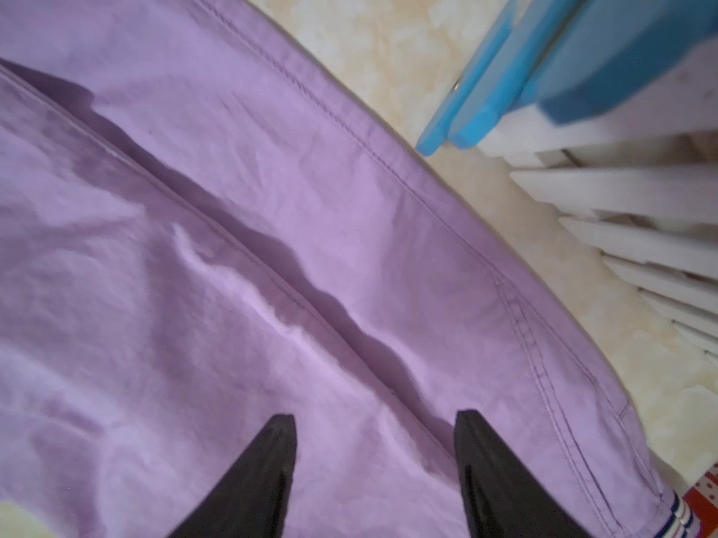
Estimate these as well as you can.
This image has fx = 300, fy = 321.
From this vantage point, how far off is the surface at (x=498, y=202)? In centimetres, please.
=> Estimated at 14 centimetres.
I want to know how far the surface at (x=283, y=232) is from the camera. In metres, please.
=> About 0.14 metres from the camera.
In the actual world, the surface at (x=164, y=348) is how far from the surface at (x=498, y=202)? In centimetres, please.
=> Straight line: 16 centimetres.
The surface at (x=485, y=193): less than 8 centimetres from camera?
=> No
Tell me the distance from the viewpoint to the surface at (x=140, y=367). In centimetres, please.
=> It's roughly 13 centimetres from the lens.
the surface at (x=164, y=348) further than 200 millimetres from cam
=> No
